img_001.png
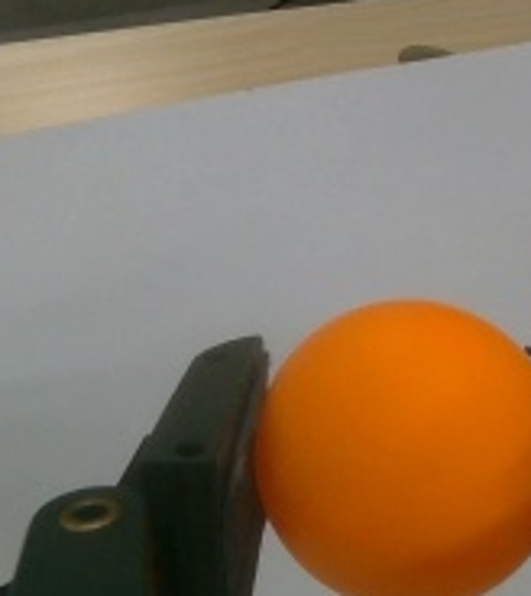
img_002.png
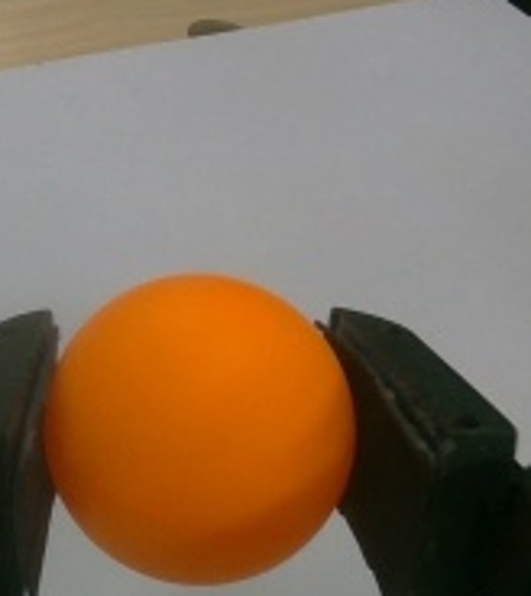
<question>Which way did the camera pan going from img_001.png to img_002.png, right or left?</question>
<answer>right</answer>
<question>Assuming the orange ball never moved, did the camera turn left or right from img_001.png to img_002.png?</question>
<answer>right</answer>
